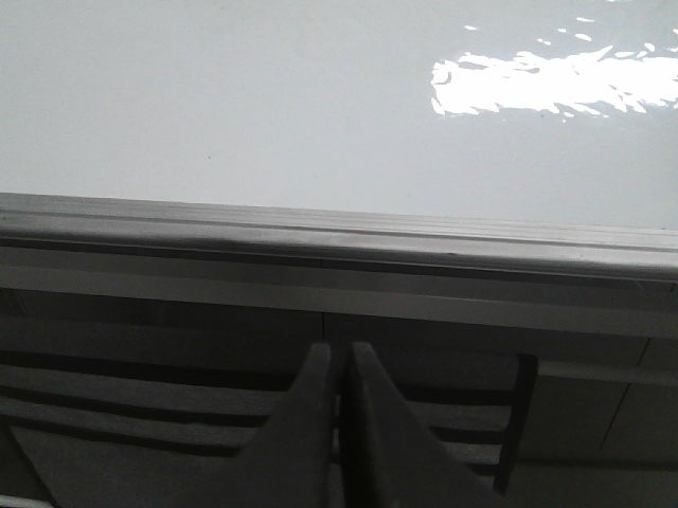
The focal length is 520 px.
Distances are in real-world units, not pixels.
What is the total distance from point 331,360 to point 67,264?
19.9cm

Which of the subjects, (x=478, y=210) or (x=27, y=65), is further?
(x=27, y=65)

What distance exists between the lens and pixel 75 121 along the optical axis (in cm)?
26.4

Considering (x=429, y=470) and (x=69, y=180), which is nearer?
(x=429, y=470)

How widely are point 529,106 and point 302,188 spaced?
0.362 feet

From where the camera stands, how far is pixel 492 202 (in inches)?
9.19

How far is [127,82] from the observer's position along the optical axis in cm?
26.5

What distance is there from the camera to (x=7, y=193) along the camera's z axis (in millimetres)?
260

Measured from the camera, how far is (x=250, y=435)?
38.4cm

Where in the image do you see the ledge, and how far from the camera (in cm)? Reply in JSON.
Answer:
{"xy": [340, 237], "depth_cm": 23.8}

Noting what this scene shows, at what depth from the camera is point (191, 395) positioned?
36.6 centimetres

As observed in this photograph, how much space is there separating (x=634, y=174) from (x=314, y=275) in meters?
0.147

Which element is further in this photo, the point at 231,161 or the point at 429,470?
the point at 231,161

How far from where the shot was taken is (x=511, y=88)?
241mm

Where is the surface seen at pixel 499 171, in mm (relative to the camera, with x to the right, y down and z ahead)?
(72, -27, 235)

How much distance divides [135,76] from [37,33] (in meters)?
0.060

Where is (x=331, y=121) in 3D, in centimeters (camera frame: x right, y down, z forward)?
(-0.4, -5.3, 24.9)

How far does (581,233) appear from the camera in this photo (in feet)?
0.742
